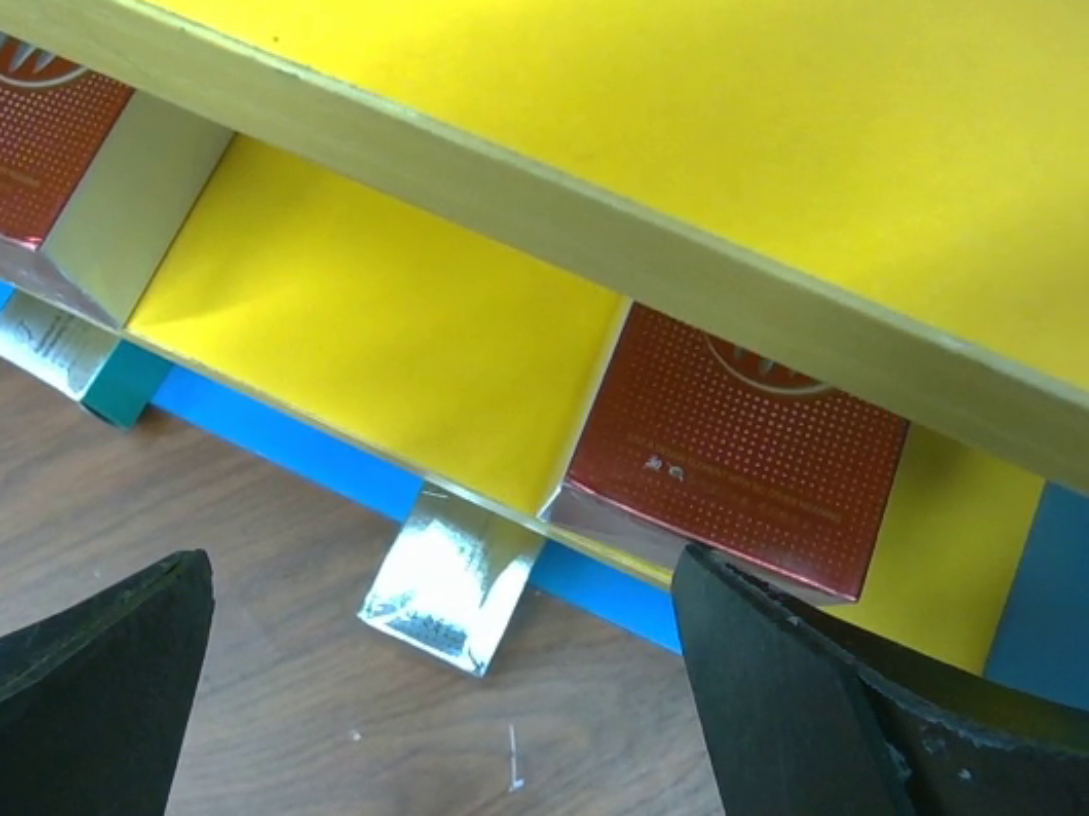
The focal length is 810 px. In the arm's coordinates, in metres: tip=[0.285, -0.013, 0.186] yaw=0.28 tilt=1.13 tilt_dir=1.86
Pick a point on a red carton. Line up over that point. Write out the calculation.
Red carton: pixel (711, 447)
Going straight down, the gripper lands at: (455, 619)
Offset right in the image ≈ 0.049 m
Offset up in the image ≈ 0.020 m
Image right, in the arm's axes = (cos(yaw), sin(yaw)) = (cos(0.28), sin(0.28)) = (0.961, 0.276)
Image up, in the arm's axes = (-sin(yaw), cos(yaw)) = (-0.276, 0.961)
Move = offset right × image right + offset up × image up = 0.049 × (0.961, 0.276) + 0.020 × (-0.276, 0.961) = (0.042, 0.033) m
New position = tip + move = (0.285, -0.013) + (0.042, 0.033) = (0.327, 0.020) m
Distance to move = √(0.042² + 0.033²) = 0.053 m
Lined up before moving (within 0.02 m)? 0.053 ≥ 0.02, so no
